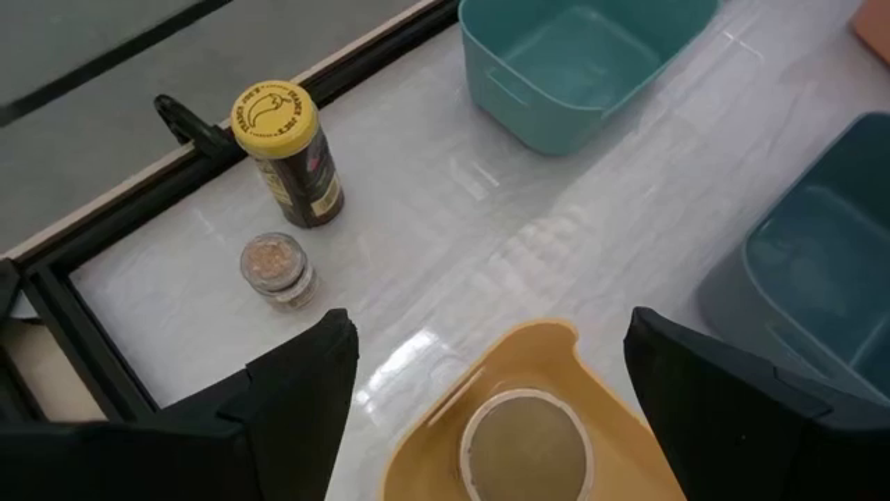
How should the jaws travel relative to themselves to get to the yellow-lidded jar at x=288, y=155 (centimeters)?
10.8 centimetres to the left / 1.9 centimetres up / 17.9 centimetres forward
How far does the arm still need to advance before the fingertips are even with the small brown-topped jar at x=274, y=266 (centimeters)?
16.9 centimetres
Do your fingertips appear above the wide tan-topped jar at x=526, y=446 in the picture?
Yes
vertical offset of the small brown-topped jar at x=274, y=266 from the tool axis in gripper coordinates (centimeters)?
4.9 centimetres down
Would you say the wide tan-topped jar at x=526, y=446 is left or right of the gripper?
Right
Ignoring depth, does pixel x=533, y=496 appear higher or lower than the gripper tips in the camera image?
Lower
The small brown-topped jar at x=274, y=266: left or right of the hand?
Left
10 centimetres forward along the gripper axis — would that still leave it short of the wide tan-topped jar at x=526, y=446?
No
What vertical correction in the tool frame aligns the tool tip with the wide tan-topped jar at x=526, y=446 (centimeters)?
9.2 centimetres down
